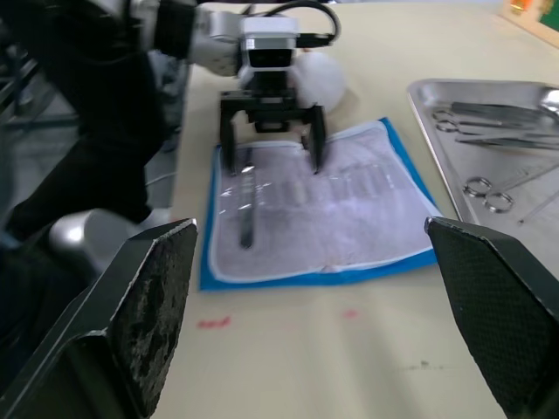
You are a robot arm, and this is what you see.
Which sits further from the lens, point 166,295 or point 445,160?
point 445,160
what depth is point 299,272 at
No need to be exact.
9in
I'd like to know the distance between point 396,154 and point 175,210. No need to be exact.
8in
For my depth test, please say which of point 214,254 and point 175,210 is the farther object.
point 175,210
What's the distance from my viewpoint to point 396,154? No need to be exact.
12in
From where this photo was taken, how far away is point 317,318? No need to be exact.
9in
